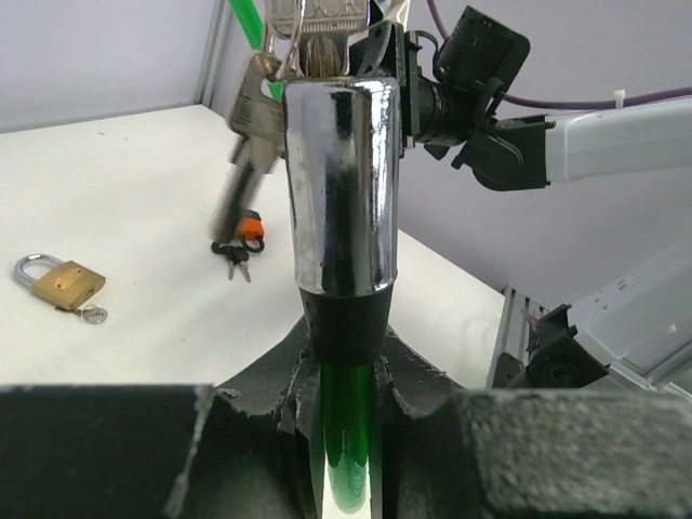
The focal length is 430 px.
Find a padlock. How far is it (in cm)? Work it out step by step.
Location: (68, 285)
Opposite edges: (18, 260), (91, 297)
Apparent size = √((91 - 18)² + (297 - 260)²) = 82 px
True size ≈ 7.6 cm
Depth = focal length × true size / apparent size = 430 × 7.6 / 82 = 39.9 cm
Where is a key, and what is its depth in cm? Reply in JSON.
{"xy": [236, 254], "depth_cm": 53.3}
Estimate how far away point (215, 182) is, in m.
0.66
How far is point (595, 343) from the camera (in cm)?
43.5
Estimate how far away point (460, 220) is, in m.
0.79
